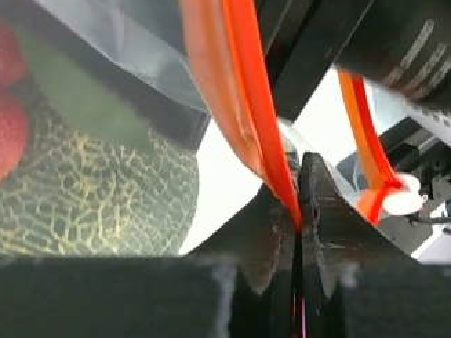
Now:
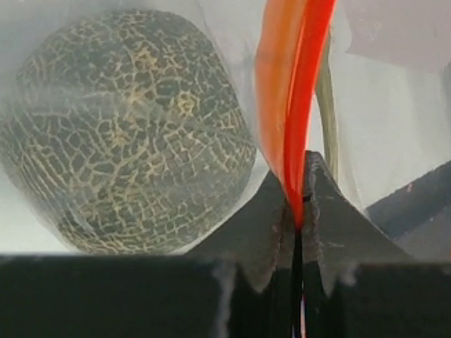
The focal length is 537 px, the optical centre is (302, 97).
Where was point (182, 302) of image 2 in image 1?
on the gripper
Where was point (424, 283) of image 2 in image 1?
on the gripper
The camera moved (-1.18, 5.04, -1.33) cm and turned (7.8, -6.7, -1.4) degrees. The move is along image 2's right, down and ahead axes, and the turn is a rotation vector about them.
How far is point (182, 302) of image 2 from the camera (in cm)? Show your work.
Match in image 1: it moves with the camera, so can't triangulate
Depth by eye: about 3.2 cm
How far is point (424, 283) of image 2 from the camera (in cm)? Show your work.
Match in image 1: it moves with the camera, so can't triangulate
Depth by eye: about 3.3 cm
